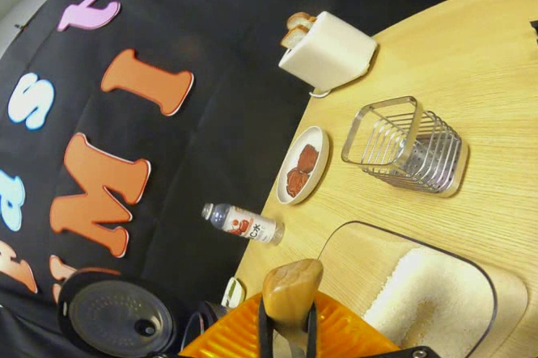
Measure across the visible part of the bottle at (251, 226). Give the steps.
Actual span ≈ 19.4 cm
Edge pixels: (203, 209), (282, 237)
Span in pixels = √((282 - 203)² + (237 - 209)²) = 84 px
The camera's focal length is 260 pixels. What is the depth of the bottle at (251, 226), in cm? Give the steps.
Distance = focal length × actual span / span in pixels = 260 × 19.4 / 84 = 60.0 cm
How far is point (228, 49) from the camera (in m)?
0.736
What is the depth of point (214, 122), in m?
0.760
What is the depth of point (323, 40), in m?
0.445
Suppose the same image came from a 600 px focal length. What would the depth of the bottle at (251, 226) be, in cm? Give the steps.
Distance = focal length × actual span / span in pixels = 600 × 19.4 / 84 = 138.6 cm
